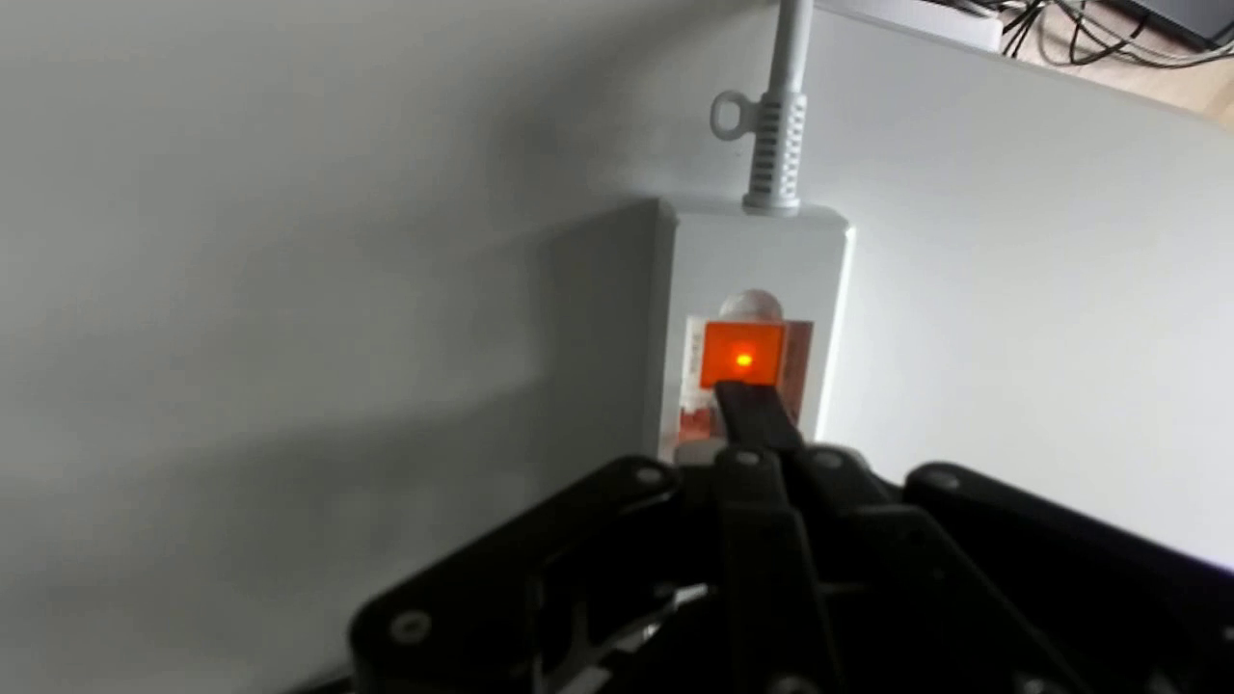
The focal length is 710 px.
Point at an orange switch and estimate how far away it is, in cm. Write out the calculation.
Position in the image: (743, 345)
Opposite edges: (702, 354), (780, 356)
Size in the image = √((780 − 702)² + (356 − 354)²) = 78 px
Physical size ≈ 2.1 cm
Distance = focal length × physical size ÷ size in the image = 710 × 2.1 ÷ 78 = 19.1 cm
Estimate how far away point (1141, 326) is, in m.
0.23
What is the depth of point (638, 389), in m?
0.24
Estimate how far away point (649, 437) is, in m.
0.20
